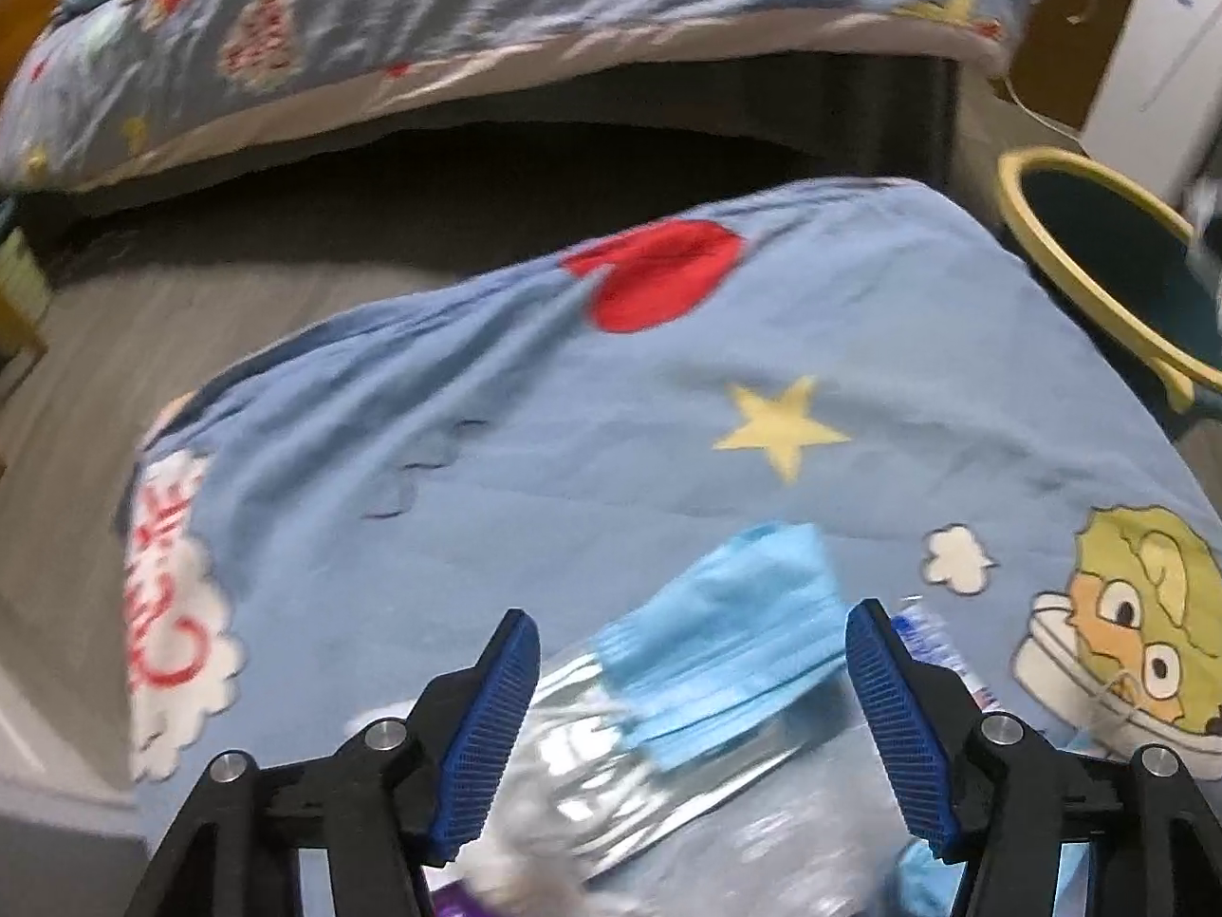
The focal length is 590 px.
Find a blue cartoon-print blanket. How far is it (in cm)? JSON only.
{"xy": [543, 437], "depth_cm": 22.9}
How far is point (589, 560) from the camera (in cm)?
20.6
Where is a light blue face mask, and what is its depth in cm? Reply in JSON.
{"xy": [749, 629], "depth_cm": 16.4}
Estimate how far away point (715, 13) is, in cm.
36.0
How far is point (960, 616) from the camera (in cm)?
20.0
